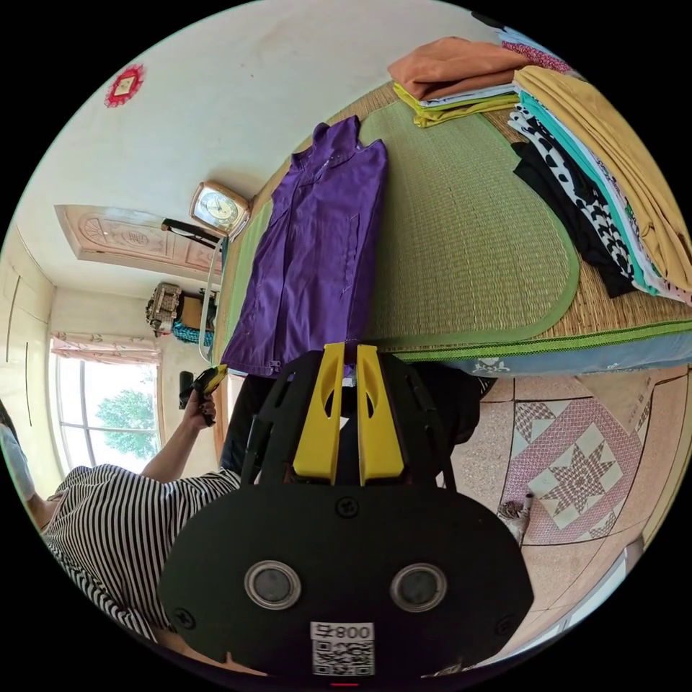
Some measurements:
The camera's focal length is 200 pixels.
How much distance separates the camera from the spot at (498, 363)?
Looks like 0.186 metres.
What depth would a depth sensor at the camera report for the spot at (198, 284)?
The spot at (198, 284) sits about 1.673 metres away.
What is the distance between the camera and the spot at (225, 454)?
About 0.373 metres.
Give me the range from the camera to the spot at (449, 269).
Depth: 0.201 metres.
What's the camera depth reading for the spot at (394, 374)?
That's 0.095 metres.
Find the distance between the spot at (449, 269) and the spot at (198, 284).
Straight line: 2.294 metres.
